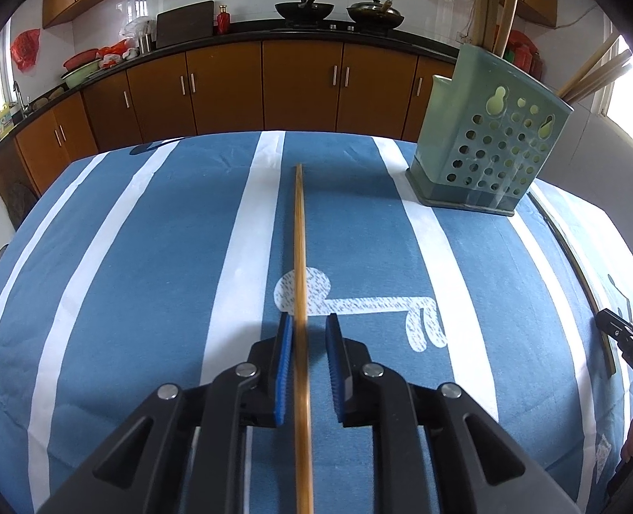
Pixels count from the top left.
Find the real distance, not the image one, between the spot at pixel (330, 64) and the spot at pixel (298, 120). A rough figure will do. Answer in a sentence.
The actual distance between the spot at pixel (330, 64) and the spot at pixel (298, 120) is close to 14 inches.

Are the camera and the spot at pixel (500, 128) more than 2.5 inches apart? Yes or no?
yes

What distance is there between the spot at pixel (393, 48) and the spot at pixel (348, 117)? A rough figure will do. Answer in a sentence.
The straight-line distance between the spot at pixel (393, 48) and the spot at pixel (348, 117) is 18 inches.

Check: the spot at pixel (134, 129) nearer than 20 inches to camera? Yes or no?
no

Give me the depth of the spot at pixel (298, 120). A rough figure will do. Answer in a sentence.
Seen from the camera, the spot at pixel (298, 120) lies at a depth of 47 inches.

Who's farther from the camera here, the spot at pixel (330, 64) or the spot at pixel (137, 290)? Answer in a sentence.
As for the spot at pixel (330, 64) and the spot at pixel (137, 290), the farther away is the spot at pixel (330, 64).

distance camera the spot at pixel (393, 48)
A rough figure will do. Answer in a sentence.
The depth at the spot at pixel (393, 48) is 35 inches.

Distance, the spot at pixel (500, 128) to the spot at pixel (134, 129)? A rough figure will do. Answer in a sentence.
Between the spot at pixel (500, 128) and the spot at pixel (134, 129), the distance is 65 inches.

